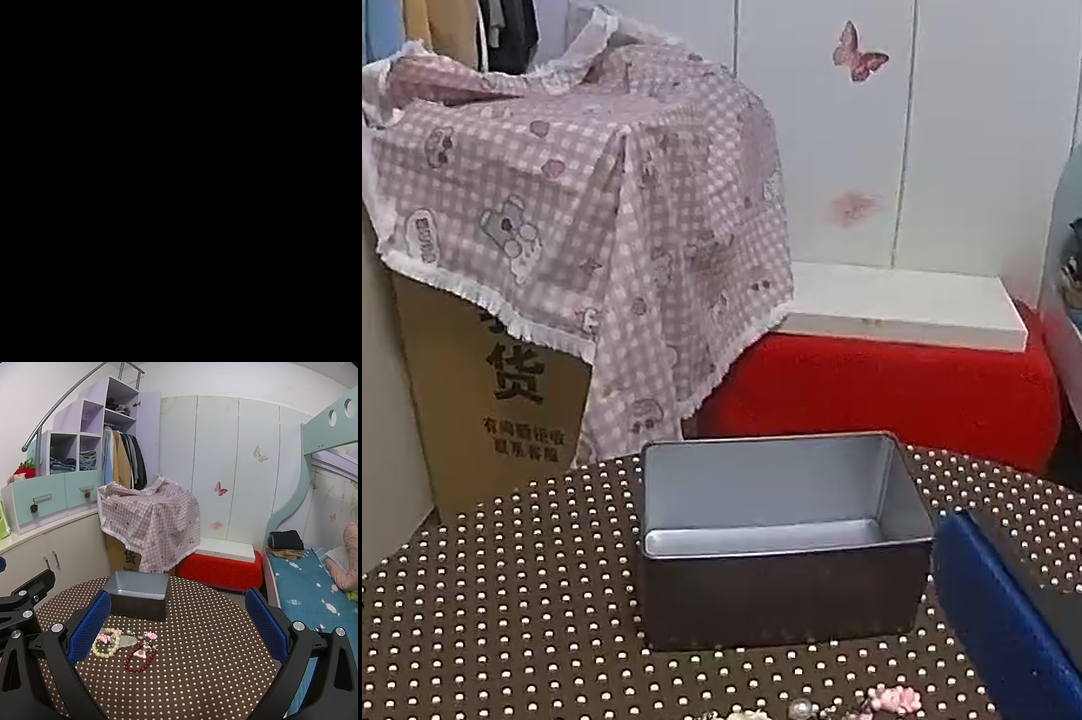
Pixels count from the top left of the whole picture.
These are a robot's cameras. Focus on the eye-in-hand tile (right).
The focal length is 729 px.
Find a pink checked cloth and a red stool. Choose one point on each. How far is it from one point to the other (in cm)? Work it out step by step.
Pink checked cloth: pixel (587, 197), depth ≈ 94.8 cm
Red stool: pixel (881, 386), depth ≈ 141.3 cm
Offset across the image ≈ 62.7 cm
Depth offset = 141.3 − 94.8 = 46.5 cm
Total distance = √(offset across the image² + depth offset²) = √(62.7² + 46.5²) = 78.1 cm
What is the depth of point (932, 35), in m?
1.430
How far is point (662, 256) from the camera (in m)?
1.029
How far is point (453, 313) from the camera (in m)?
1.147
